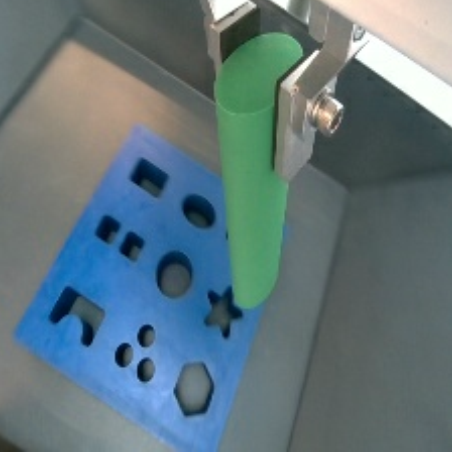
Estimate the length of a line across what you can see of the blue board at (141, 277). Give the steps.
Real size ≈ 22.6 cm
Edges: (71, 236), (251, 341)
Size in pixels = √((251 - 71)² + (341 - 236)²) = 208 px
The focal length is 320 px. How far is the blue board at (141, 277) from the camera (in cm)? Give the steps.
Depth = focal length · real size / size in pixels = 320 · 22.6 / 208 = 34.8 cm
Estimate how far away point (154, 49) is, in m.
0.496
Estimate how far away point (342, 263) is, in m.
0.460
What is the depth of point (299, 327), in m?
0.431
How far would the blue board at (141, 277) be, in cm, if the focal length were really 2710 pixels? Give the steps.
Depth = focal length · real size / size in pixels = 2710 · 22.6 / 208 = 294.5 cm
